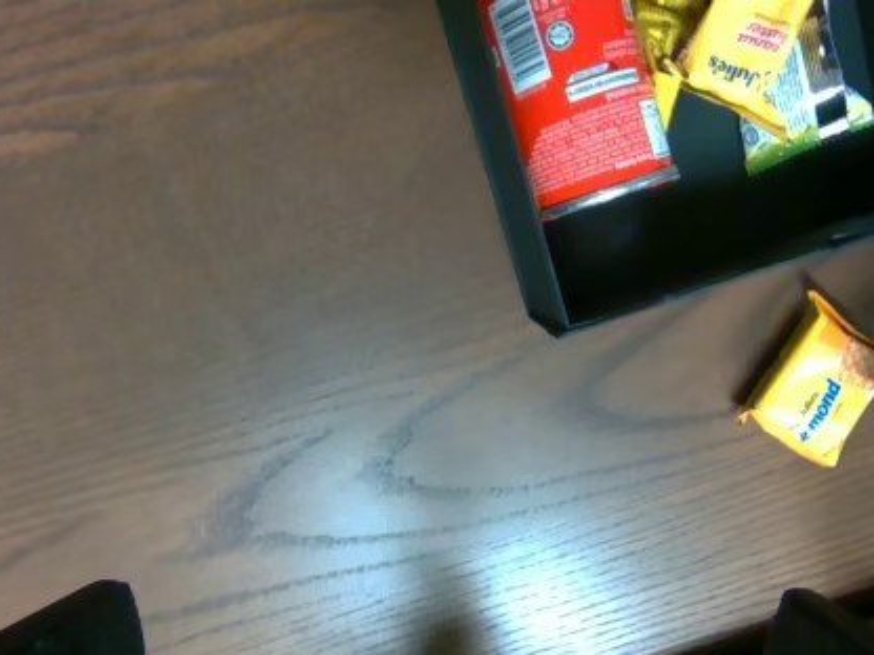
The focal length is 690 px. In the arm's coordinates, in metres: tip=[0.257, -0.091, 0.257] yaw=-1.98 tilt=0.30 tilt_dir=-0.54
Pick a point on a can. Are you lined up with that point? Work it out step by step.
Can: at (576, 82)
Where the gripper would land: (425, 359)
Offset right in the picture ≈ 0.058 m
Offset up in the picture ≈ 0.122 m
Picture right, in the arm's axes = (cos(yaw), sin(yaw)) = (cos(-1.98), sin(-1.98)) = (-0.398, -0.917)
Picture up, in the arm's axes = (-sin(yaw), cos(yaw)) = (0.917, -0.398)
Move = offset right * picture right + offset up * picture up = 0.058 * (-0.398, -0.917) + 0.122 * (0.917, -0.398) = (0.089, -0.102) m
New position = tip + move = (0.257, -0.091) + (0.089, -0.102) = (0.346, -0.193) m
Distance to move = sqrt(0.089^2 + (-0.102)^2) = 0.135 m
Lined up (within 0.02 m)? 0.135 >= 0.02, so no
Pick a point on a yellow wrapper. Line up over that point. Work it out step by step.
Yellow wrapper: at (833, 368)
Where the gripper would land: (425, 359)
Offset right in the picture ≈ 0.203 m
Offset up in the picture ≈ 0.002 m
Picture right, in the arm's axes = (cos(yaw), sin(yaw)) = (cos(-1.98), sin(-1.98)) = (-0.398, -0.917)
Picture up, in the arm's axes = (-sin(yaw), cos(yaw)) = (0.917, -0.398)
Move = offset right * picture right + offset up * picture up = 0.203 * (-0.398, -0.917) + 0.002 * (0.917, -0.398) = (-0.079, -0.187) m
New position = tip + move = (0.257, -0.091) + (-0.079, -0.187) = (0.178, -0.278) m
Distance to move = sqrt((-0.079)^2 + (-0.187)^2) = 0.203 m
Lined up to begin with (within 0.02 m)? 0.203 >= 0.02, so no
